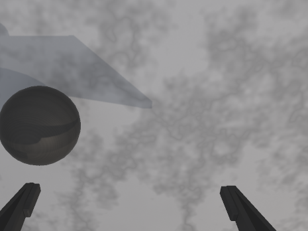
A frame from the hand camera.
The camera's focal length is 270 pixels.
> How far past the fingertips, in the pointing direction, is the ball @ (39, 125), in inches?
0.8 in
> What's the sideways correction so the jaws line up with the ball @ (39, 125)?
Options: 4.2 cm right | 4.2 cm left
4.2 cm left
